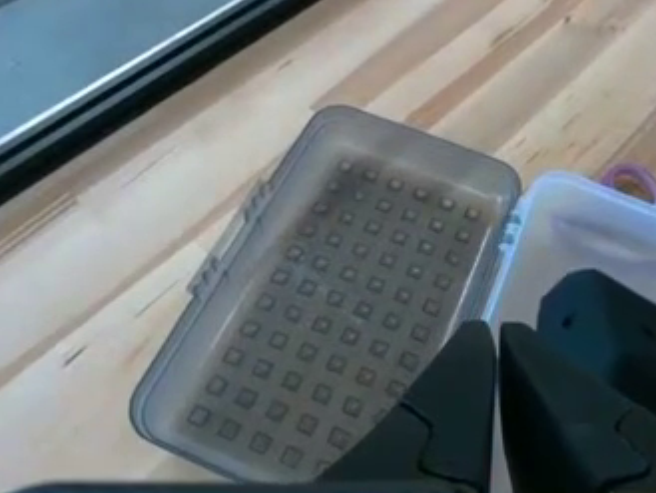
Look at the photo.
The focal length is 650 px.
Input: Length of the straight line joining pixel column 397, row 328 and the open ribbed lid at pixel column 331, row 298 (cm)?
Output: 4.0 cm
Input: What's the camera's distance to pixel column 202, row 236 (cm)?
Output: 39.8 cm
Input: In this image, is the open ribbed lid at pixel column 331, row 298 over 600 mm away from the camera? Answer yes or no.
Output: no
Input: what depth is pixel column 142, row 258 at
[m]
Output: 0.392 m
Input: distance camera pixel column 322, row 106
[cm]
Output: 44.1 cm
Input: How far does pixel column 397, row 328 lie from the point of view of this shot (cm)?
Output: 35.2 cm
